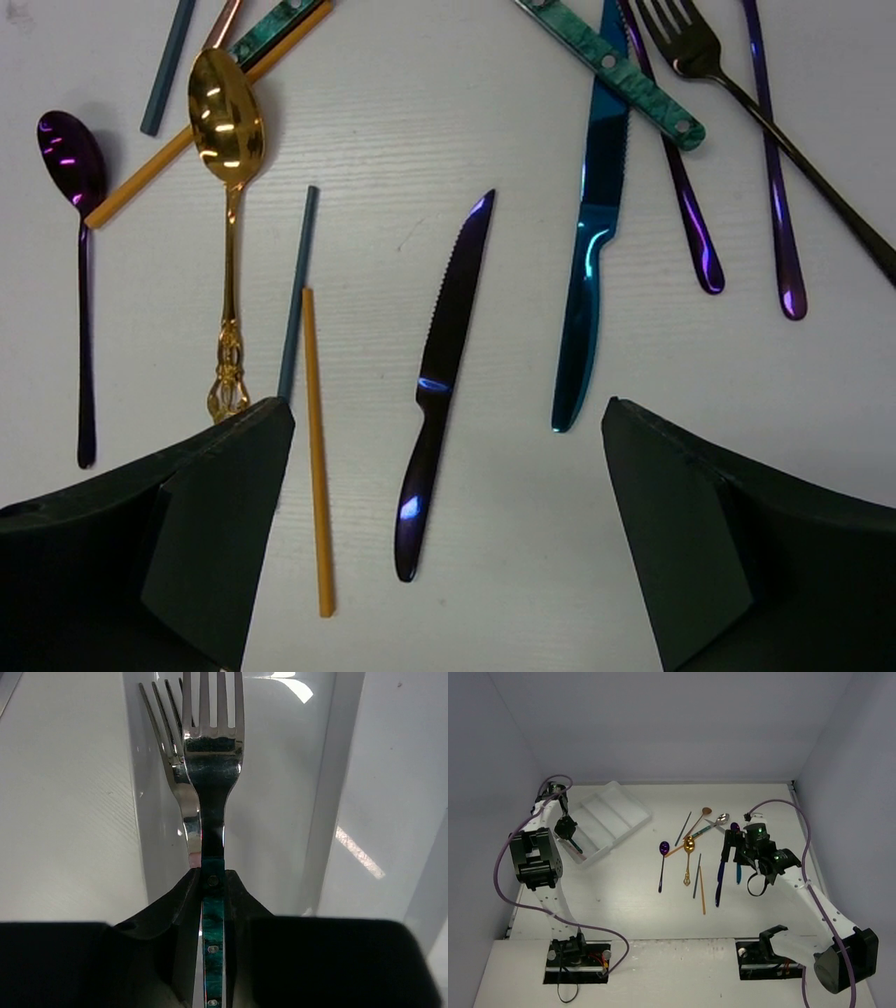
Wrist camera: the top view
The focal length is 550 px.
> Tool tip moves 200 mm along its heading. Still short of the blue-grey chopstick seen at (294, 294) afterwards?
nope
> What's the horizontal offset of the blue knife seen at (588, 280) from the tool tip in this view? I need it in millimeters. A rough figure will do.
right: 71 mm
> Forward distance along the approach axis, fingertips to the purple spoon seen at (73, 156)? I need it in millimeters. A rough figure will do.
185 mm
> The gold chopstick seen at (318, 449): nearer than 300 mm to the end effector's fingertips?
yep
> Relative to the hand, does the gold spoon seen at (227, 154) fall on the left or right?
left
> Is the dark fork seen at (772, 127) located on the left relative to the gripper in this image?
nope
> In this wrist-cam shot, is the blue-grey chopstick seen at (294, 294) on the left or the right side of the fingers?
left
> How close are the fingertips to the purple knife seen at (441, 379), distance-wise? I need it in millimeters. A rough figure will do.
142 mm
